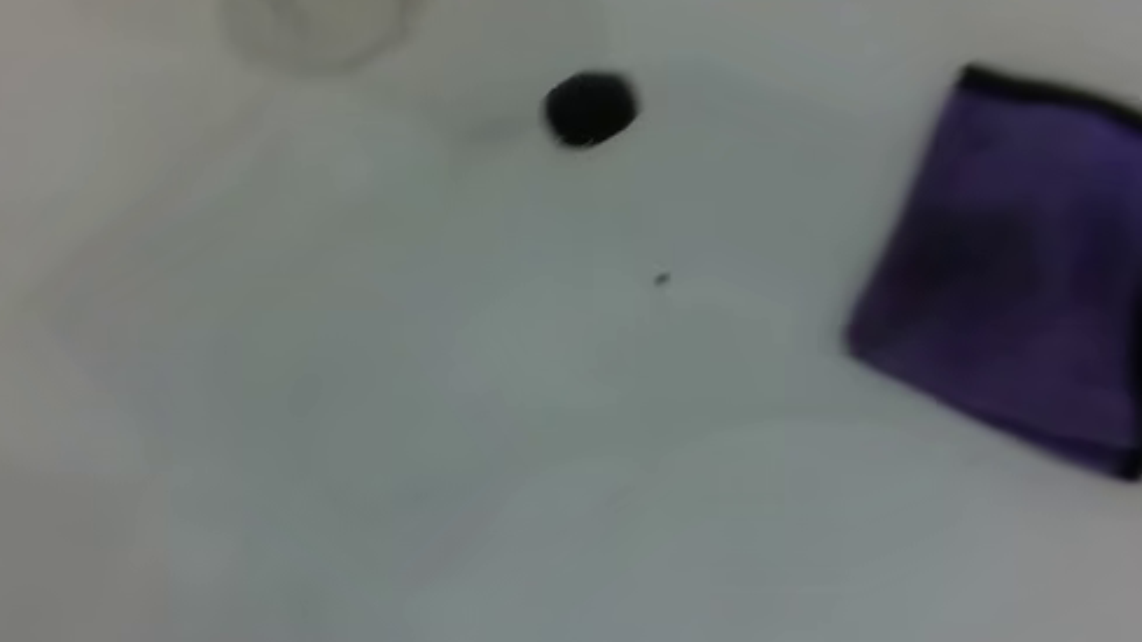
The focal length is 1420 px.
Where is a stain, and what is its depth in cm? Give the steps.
Pixel: (589, 108)
Edges: (547, 129), (630, 87)
Size in the image = √((630 − 547)² + (129 − 87)²) = 93 px
Actual size ≈ 3.6 cm
Depth = focal length × actual size / size in the image = 1420 × 3.6 / 93 = 55.0 cm
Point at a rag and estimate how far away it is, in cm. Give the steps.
Pixel: (1031, 297)
Edges: (995, 428), (1136, 110)
Size in the image = √((1136 − 995)² + (428 − 110)²) = 348 px
Actual size ≈ 12.7 cm
Depth = focal length × actual size / size in the image = 1420 × 12.7 / 348 = 51.8 cm
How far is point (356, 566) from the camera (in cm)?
49.8
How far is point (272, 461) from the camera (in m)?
0.52
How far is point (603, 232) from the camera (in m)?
0.53
